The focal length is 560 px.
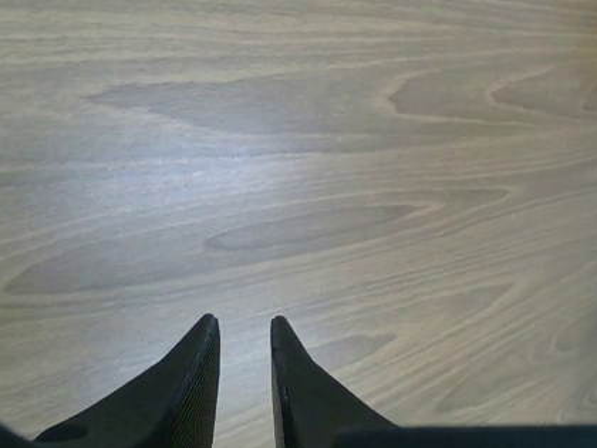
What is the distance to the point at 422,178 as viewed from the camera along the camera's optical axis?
1.242 feet

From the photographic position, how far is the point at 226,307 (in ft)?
0.94

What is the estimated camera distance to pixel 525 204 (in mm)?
452

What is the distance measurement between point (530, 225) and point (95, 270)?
1.150 feet

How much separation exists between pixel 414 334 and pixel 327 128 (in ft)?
0.50

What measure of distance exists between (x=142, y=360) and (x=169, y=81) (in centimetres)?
13.4

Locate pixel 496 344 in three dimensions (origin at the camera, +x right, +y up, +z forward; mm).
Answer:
(153, -94, 434)

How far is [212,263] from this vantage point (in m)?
0.28

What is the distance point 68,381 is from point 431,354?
0.806ft

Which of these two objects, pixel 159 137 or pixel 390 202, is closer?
pixel 159 137

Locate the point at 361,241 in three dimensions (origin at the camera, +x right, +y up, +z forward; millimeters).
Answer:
(38, -11, 346)

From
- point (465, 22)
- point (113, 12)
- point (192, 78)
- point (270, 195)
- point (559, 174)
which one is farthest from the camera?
point (559, 174)

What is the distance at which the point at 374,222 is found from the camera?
35.1 cm

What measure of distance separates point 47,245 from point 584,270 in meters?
0.46

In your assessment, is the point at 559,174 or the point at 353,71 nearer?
the point at 353,71

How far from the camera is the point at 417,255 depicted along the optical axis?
0.38 m

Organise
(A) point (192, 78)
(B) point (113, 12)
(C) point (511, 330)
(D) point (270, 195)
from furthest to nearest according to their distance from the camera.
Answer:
(C) point (511, 330) > (D) point (270, 195) > (A) point (192, 78) > (B) point (113, 12)

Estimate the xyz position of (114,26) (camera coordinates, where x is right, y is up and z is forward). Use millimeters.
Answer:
(-83, 89, 251)

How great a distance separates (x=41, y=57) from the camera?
23.2 centimetres

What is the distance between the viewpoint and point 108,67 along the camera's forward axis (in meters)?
0.25

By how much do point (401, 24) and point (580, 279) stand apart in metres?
0.30

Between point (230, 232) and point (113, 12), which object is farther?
point (230, 232)

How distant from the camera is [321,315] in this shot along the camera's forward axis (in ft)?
1.07
